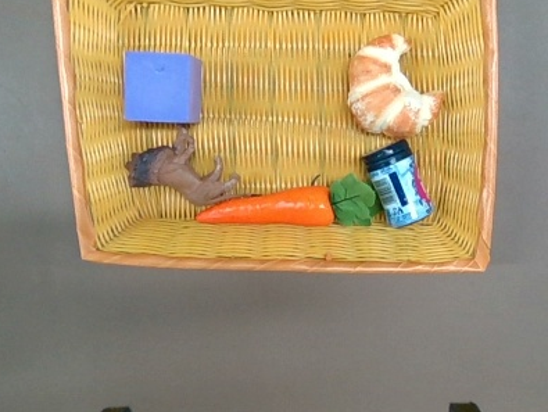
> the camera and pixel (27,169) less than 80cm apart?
Yep
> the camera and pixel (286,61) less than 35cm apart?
Nope
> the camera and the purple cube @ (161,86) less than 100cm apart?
Yep
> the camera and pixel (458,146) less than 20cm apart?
Nope
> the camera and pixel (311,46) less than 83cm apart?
Yep
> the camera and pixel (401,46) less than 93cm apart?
Yep
